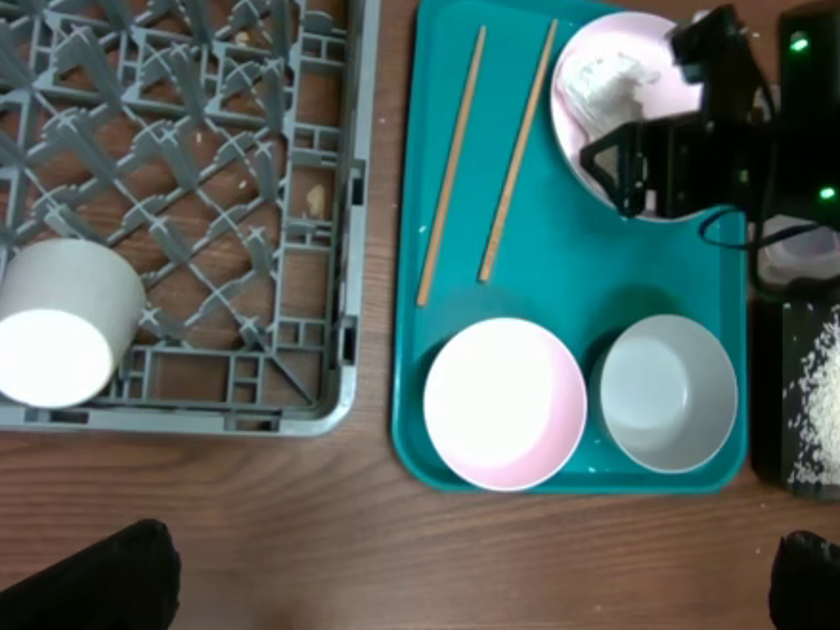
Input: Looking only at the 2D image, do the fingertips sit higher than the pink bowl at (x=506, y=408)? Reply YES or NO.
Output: NO
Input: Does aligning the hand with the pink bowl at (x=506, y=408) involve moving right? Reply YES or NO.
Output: YES
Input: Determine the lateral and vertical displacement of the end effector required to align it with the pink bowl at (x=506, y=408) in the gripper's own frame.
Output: right 2.1 centimetres and down 18.0 centimetres
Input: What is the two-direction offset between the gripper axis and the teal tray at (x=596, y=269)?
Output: right 9.9 centimetres and down 10.7 centimetres
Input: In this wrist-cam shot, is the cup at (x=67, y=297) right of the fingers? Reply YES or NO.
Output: NO
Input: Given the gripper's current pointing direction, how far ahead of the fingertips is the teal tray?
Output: 42.0 centimetres
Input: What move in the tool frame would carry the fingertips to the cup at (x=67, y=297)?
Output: left 21.1 centimetres, down 5.1 centimetres and forward 22.3 centimetres
